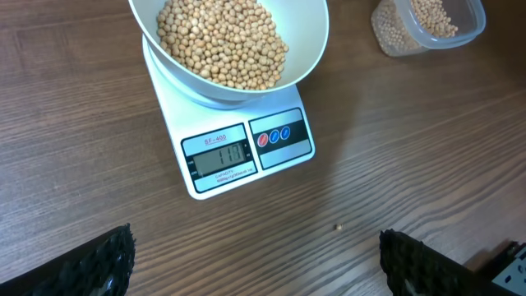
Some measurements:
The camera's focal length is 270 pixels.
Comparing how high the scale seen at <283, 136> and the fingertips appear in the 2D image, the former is higher.
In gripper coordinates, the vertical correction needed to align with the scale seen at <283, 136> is 47 mm down.
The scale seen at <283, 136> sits 211 mm from the gripper's fingertips.
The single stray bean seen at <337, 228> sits 253 mm from the gripper's fingertips.
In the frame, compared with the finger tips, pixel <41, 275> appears lower.
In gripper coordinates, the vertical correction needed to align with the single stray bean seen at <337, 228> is 157 mm down.
